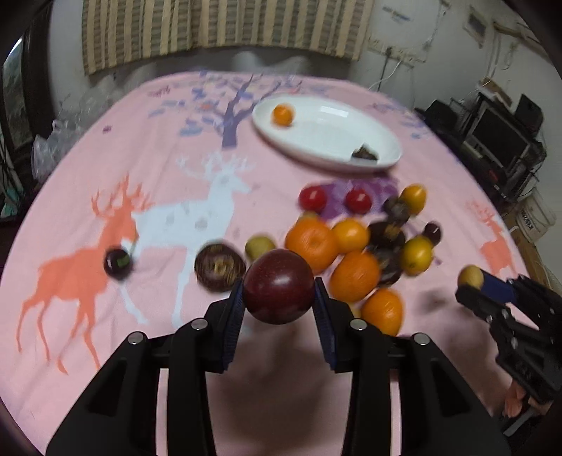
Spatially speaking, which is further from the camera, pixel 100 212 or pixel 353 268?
pixel 100 212

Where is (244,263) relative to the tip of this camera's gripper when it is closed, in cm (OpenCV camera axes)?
(-2.6, -0.8, 4.1)

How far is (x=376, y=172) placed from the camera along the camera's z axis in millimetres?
298

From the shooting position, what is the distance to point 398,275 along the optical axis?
17.6 cm

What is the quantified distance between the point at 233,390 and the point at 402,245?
0.640 ft

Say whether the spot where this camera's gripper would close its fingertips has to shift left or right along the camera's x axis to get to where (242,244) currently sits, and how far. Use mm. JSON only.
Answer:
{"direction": "left", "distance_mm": 33}

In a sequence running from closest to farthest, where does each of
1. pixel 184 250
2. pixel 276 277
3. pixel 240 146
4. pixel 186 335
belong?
pixel 186 335 < pixel 276 277 < pixel 184 250 < pixel 240 146

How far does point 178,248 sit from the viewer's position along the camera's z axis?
0.608ft

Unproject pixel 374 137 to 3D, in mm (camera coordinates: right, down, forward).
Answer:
(184, -179, 358)

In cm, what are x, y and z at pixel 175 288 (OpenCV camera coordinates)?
(-8.5, 4.8, 16.2)

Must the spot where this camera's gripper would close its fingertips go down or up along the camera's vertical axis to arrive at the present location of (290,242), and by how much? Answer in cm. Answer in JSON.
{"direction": "up", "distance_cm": 2.6}

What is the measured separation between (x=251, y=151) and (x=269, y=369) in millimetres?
263

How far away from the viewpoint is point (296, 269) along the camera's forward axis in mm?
101

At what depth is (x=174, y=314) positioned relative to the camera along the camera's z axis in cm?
14.8

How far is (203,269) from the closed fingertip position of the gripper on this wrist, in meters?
0.063

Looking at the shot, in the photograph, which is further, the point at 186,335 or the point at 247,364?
the point at 247,364

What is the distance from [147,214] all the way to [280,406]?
217 millimetres

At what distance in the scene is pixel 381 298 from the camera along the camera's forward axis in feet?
0.458

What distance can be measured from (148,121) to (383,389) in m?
0.469

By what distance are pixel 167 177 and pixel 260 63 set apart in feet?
3.182

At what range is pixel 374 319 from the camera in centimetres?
13.3

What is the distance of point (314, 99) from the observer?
391 millimetres

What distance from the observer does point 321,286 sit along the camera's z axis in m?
0.105

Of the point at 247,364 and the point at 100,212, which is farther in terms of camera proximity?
the point at 100,212

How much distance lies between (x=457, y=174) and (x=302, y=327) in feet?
1.556

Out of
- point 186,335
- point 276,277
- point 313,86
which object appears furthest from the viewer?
point 313,86

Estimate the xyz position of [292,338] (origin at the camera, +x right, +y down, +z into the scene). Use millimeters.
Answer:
(11, 81, 149)
